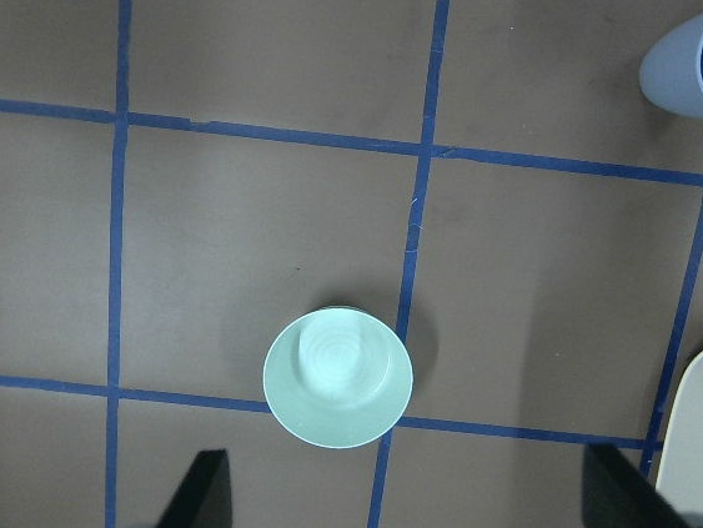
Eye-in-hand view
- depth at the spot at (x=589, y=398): 511mm
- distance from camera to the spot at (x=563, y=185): 470mm
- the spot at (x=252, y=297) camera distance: 495mm
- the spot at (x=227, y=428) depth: 523mm
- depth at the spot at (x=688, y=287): 487mm
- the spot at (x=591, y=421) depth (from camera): 516mm
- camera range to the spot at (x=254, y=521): 543mm
